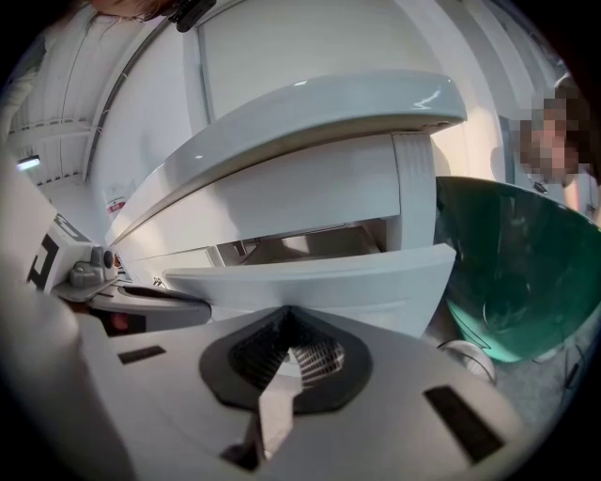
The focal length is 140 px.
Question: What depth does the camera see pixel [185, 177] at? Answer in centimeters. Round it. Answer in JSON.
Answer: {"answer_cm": 13}

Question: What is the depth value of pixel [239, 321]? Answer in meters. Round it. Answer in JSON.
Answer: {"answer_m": 0.08}

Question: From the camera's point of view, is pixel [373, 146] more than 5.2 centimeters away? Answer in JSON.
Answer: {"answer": true}

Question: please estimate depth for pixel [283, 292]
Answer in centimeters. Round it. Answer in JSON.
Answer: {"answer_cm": 11}

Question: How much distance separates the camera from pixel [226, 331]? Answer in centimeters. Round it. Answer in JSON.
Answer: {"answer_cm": 7}

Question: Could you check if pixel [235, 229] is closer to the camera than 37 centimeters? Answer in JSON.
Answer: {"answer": true}

